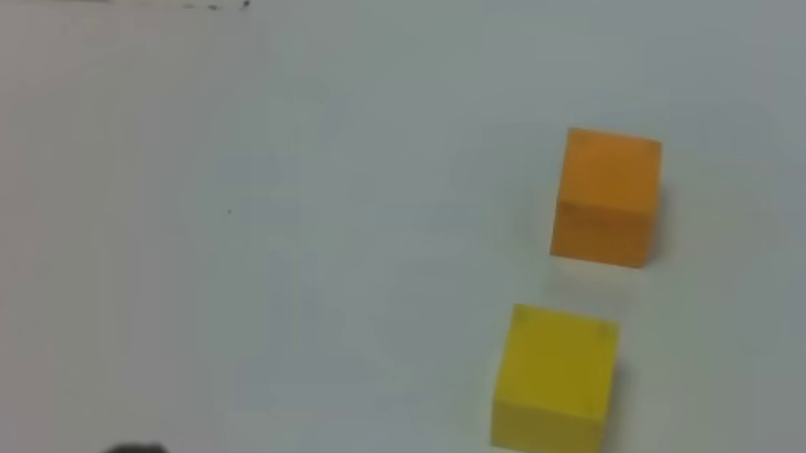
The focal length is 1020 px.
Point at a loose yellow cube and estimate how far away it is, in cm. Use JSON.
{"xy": [553, 383], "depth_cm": 36.3}
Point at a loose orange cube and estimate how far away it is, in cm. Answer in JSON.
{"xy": [607, 195], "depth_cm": 41.6}
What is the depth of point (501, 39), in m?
0.539
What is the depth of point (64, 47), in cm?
52.9
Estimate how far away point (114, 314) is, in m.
0.423
